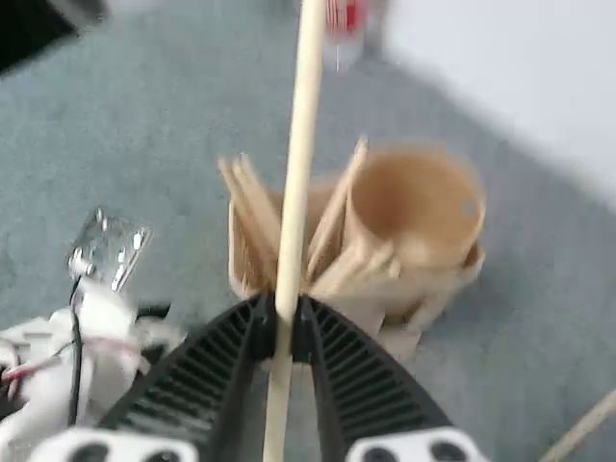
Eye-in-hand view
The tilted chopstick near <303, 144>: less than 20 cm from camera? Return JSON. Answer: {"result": true}
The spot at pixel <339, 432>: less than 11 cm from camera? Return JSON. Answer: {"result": true}
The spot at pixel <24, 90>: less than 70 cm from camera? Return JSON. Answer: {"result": true}
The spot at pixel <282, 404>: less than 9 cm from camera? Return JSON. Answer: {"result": false}
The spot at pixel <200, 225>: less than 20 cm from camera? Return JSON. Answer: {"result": false}
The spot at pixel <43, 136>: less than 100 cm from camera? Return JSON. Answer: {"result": true}
